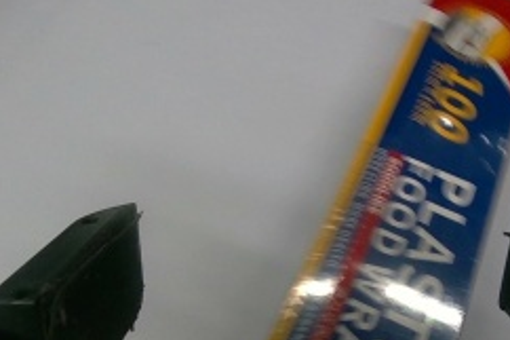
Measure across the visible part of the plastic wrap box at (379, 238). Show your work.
Real size ≈ 5.1 cm
Endpoints: (328, 214), (471, 281)
Apparent size = sqrt((471 - 328)^2 + (281 - 214)^2) = 158 px
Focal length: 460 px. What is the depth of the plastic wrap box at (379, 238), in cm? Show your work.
Depth = focal length * real size / apparent size = 460 * 5.1 / 158 = 14.8 cm
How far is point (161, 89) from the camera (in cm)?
25.3
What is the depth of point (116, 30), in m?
0.27
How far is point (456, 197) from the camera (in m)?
0.16
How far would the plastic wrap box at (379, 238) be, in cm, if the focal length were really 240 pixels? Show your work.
Depth = focal length * real size / apparent size = 240 * 5.1 / 158 = 7.7 cm
